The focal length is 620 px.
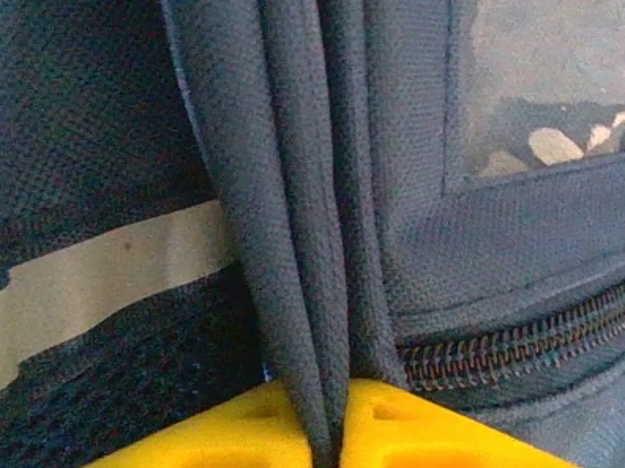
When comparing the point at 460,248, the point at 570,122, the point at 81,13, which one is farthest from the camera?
the point at 570,122

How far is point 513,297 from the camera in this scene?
0.368ft

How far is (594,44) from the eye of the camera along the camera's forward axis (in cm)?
13.1

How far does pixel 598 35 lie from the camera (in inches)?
5.19

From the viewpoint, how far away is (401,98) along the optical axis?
0.096 metres

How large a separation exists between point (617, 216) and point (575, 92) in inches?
1.08

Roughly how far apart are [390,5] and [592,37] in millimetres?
64

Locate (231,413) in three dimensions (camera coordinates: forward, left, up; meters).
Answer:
(0.080, 0.010, -0.023)

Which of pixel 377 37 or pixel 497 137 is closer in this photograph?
pixel 377 37

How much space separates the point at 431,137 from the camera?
0.337 ft

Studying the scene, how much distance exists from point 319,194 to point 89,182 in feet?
0.114

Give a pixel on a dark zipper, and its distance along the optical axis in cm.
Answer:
[559, 341], 11.6 cm

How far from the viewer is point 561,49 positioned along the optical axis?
128mm

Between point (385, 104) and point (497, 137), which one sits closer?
point (385, 104)

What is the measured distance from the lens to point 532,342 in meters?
0.113

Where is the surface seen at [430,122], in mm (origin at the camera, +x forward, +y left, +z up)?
(102, -20, 19)

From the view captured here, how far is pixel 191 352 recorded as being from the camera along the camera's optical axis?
0.098 m

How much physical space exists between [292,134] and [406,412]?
3.8 cm
